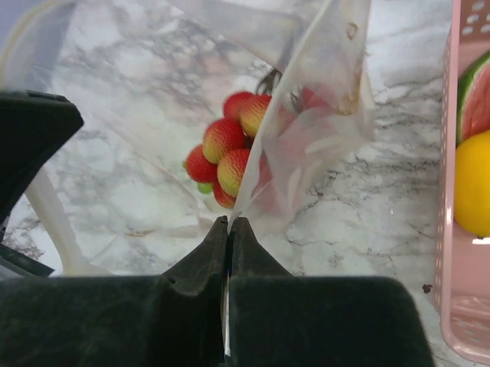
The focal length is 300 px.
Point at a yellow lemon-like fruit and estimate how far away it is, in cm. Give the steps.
Position in the image: (472, 177)
Opposite edges: (472, 137), (472, 232)
Size in the image = 232 − 137 = 95 px
Real size ≈ 8.0 cm
Depth = focal length × real size / size in the image = 300 × 8.0 / 95 = 25.3 cm
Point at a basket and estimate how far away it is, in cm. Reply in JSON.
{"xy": [462, 287], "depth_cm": 27.1}
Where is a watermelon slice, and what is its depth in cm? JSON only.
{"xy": [473, 84], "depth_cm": 26.1}
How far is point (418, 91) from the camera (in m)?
0.315
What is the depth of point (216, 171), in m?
0.249
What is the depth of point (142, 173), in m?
0.438
